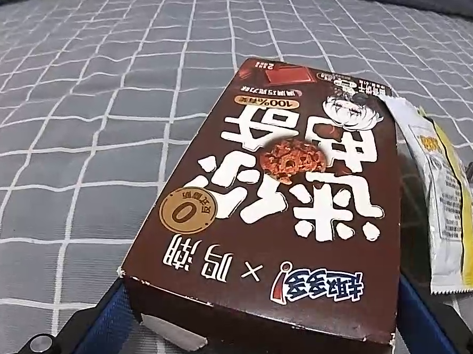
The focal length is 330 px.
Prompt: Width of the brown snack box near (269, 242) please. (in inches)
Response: 4 in, roughly.

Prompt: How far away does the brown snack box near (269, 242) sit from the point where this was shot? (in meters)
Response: Roughly 0.11 m.

